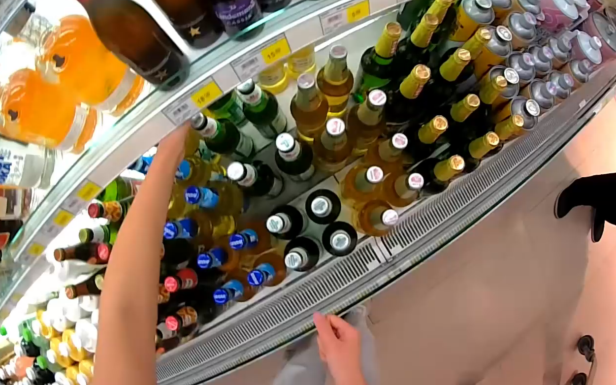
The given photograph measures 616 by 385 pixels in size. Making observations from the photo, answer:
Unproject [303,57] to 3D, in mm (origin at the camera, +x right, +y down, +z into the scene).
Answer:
(-13, -288, 601)

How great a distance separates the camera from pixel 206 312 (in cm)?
55.1

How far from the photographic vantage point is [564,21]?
493 mm

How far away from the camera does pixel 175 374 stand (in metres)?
0.692

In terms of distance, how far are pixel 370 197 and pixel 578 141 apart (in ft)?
4.765

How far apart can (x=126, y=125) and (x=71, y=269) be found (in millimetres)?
450

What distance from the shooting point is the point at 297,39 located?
36.9cm

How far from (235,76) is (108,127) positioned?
0.647 feet

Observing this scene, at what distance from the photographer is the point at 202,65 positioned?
348mm

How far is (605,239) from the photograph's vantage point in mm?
1023

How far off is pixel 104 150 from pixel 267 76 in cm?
38.2

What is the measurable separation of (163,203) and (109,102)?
0.150 meters

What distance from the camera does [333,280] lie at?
751 millimetres

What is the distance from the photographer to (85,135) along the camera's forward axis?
0.345 meters

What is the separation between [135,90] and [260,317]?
0.645 meters

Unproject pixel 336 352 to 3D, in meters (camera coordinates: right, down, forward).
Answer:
(0.035, 0.205, 0.350)

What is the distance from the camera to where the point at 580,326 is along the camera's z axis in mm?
1108

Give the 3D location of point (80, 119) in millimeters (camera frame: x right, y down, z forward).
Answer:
(-301, -98, 307)
